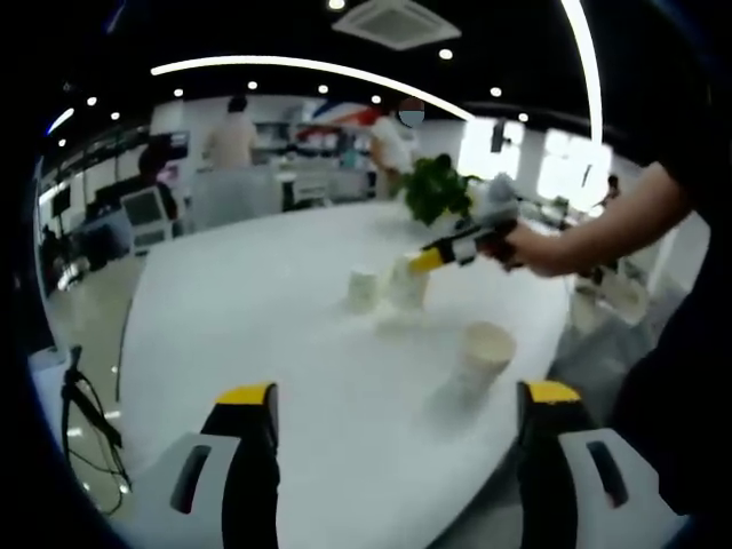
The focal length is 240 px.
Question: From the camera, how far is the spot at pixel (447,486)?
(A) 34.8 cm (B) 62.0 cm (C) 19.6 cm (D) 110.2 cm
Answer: C

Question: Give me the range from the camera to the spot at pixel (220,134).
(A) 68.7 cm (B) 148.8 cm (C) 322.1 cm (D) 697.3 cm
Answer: B

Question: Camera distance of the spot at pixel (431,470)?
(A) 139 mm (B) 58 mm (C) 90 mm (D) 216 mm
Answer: D

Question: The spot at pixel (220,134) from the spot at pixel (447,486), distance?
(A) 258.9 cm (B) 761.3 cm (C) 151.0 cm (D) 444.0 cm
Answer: A

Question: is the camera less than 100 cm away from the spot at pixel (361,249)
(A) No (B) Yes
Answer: B

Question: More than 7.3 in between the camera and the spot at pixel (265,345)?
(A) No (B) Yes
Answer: B

